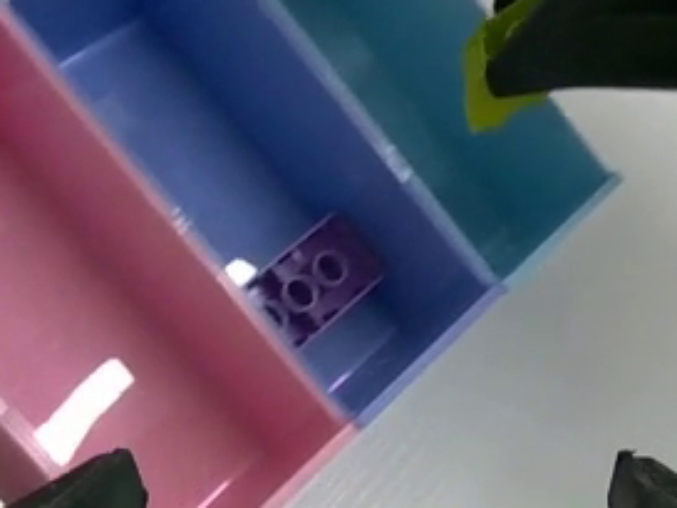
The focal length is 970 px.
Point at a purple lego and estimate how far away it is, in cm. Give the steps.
Position in the image: (326, 268)
Endpoints: (290, 246), (344, 311)
Apparent size = √((344 − 290)² + (311 − 246)²) = 85 px
Real size ≈ 3.1 cm
Depth = focal length × real size ÷ apparent size = 970 × 3.1 ÷ 85 = 35.4 cm
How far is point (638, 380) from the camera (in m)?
0.445
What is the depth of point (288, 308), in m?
0.352
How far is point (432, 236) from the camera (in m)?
0.339
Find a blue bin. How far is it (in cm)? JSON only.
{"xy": [162, 30], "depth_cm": 36.9}
